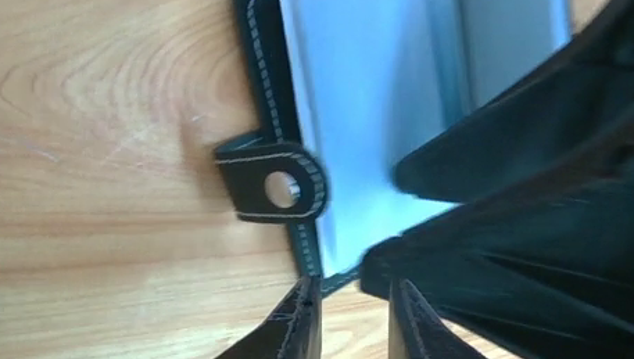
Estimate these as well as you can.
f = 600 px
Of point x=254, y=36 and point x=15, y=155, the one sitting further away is point x=254, y=36.
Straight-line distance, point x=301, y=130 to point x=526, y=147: 7.3 centimetres.
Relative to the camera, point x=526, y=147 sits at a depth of 19.2 centimetres.
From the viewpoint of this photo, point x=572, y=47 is 17.6 centimetres away.
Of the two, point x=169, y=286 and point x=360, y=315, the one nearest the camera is point x=169, y=286.
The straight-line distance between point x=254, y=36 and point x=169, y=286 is 7.6 centimetres.
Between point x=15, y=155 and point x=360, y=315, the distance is 12.6 centimetres.
